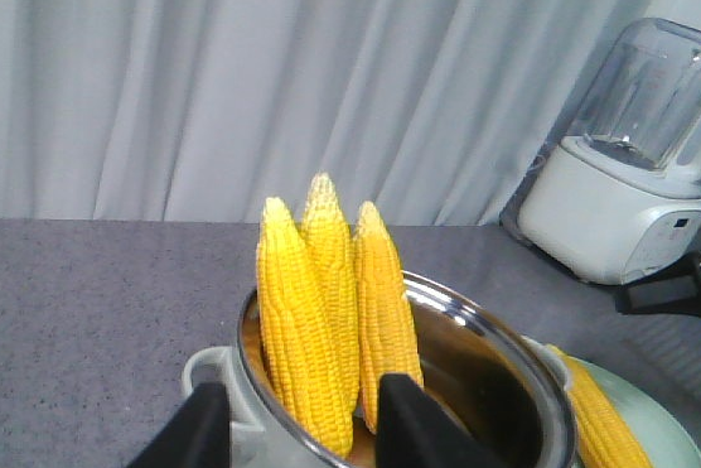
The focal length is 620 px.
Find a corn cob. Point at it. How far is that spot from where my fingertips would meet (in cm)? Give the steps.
Where the fingertips would meet: pixel (302, 420), depth ≈ 12.0 cm
Corn cob: pixel (386, 328), depth ≈ 46.6 cm
Forward = object depth - fingertip depth = 46.6 - 12.0 = 34.6 cm
Right of the fingertips ≈ 6.3 cm
Down from the fingertips ≈ 1.8 cm
Distance = √(forward² + right² + down²) = √(34.6² + 6.3² + 1.8²) = 35.2 cm
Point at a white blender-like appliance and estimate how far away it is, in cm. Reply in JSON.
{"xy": [613, 208], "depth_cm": 87.7}
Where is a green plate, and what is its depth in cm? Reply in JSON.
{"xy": [670, 447], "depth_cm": 63.6}
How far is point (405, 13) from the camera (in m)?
0.75
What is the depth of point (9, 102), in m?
0.61
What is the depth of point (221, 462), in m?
0.12
